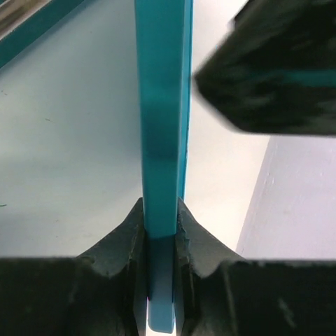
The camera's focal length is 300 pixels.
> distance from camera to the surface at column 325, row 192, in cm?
Its depth is about 45 cm.
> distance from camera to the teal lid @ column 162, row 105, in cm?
Its depth is about 8 cm.
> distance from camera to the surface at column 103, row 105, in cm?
Its depth is about 22 cm.
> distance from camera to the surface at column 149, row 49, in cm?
Its depth is about 7 cm.
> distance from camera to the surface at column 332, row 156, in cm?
Its depth is about 45 cm.
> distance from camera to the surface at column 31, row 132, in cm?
Its depth is about 18 cm.
